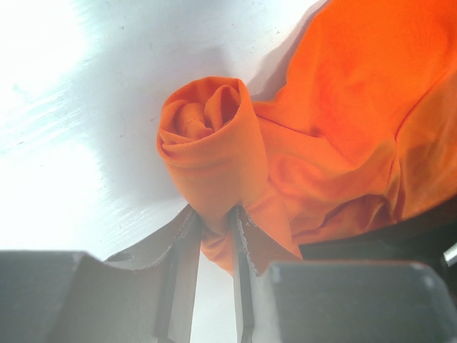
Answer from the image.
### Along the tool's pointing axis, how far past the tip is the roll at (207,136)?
0.6 centimetres

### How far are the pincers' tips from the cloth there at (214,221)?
1.4 centimetres

